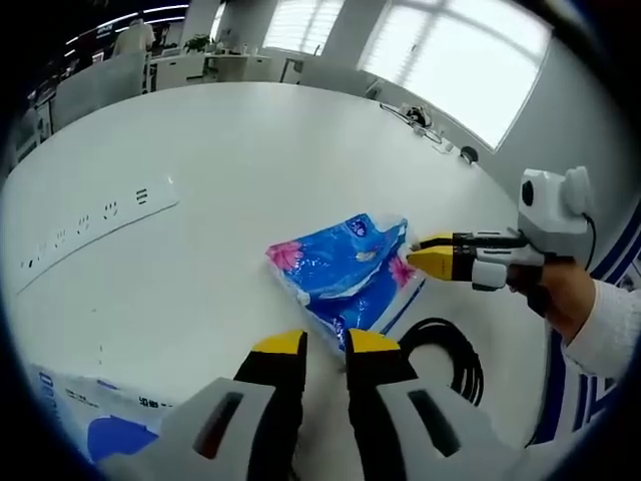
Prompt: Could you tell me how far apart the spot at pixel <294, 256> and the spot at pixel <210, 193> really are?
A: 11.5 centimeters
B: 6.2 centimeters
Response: A

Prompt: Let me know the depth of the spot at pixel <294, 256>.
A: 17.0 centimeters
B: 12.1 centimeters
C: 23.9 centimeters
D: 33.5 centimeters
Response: A

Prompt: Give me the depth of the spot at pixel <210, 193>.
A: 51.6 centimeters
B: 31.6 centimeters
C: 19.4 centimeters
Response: C

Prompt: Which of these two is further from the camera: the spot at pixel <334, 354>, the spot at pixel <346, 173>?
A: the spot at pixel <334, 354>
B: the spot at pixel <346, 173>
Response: B

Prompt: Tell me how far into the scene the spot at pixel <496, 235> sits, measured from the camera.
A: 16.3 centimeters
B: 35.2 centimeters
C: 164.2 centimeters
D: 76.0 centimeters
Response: A

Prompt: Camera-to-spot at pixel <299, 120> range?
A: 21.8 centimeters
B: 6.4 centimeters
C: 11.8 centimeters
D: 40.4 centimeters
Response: D

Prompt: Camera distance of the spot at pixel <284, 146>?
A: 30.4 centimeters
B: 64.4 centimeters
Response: A

